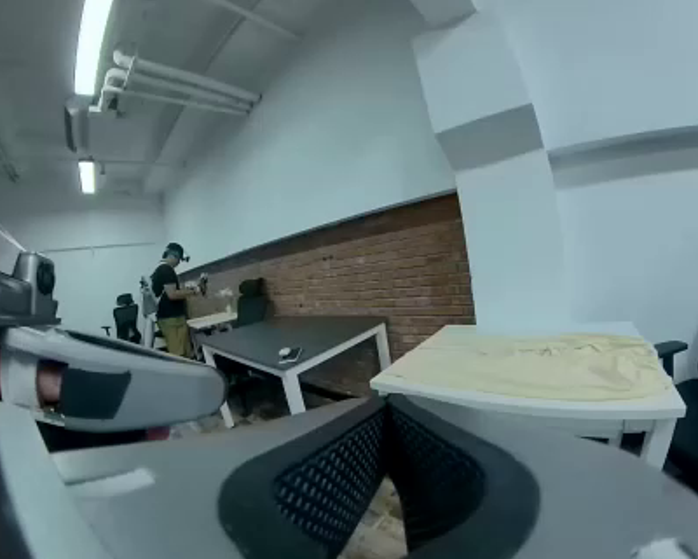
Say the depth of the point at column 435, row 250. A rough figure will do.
Roughly 55 inches

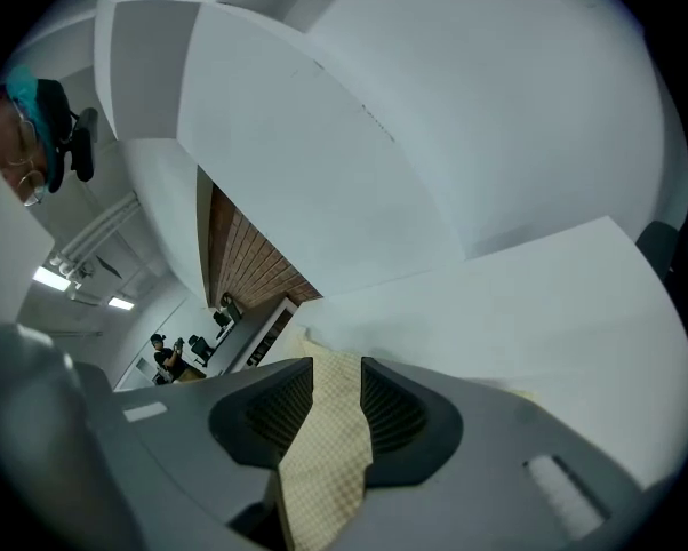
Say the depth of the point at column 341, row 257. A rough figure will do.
Roughly 15 inches

